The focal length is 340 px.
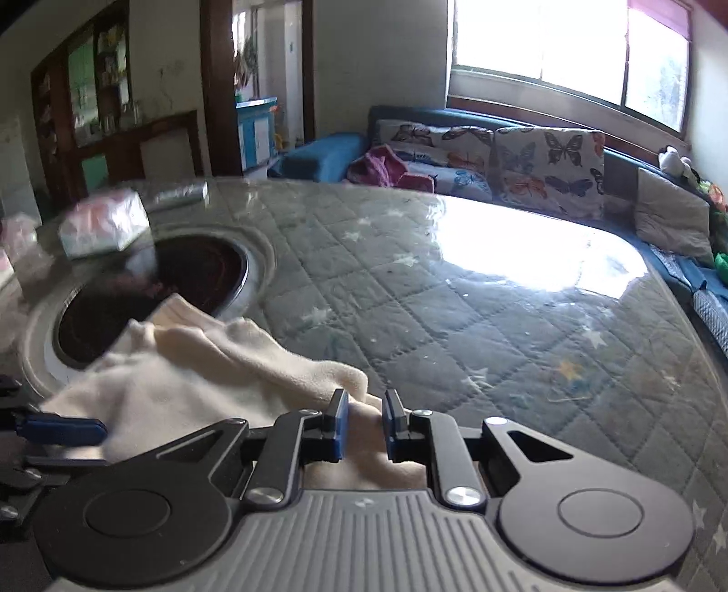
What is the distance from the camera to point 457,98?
1.738 m

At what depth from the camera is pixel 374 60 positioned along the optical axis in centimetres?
153.2

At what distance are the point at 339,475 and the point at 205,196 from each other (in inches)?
20.97

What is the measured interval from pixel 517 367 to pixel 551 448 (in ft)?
0.520

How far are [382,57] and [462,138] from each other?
0.691m

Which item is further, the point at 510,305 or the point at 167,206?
the point at 167,206

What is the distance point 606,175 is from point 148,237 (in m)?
2.022

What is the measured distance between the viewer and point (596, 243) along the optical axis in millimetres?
400

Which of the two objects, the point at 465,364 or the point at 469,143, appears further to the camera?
the point at 469,143

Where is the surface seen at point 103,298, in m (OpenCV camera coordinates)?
(-0.288, -0.021, 0.294)

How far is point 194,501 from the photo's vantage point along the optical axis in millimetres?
50

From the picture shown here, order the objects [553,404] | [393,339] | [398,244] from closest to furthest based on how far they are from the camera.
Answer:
[553,404], [393,339], [398,244]

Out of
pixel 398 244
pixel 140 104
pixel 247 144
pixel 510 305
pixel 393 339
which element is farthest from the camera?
pixel 247 144

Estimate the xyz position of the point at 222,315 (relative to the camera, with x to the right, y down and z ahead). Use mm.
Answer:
(-118, -1, 267)

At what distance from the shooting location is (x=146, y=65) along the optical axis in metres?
1.683

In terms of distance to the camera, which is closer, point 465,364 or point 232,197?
point 465,364

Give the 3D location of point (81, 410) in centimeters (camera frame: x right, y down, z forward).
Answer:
(-18.5, 6.2, 15.9)

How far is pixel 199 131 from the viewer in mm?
2009

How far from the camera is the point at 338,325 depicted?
0.255 metres

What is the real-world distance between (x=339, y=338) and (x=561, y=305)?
0.685 feet

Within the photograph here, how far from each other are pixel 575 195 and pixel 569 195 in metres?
0.037

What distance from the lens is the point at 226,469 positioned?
68 mm

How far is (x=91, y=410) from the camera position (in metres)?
0.160
